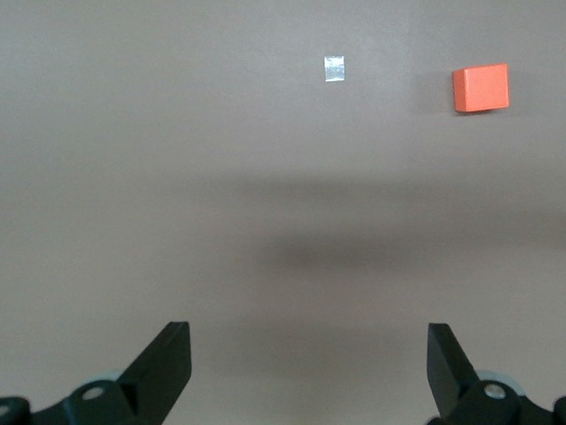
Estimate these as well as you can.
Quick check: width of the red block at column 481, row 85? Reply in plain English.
Measured across, the red block at column 481, row 85 comes to 60 millimetres.
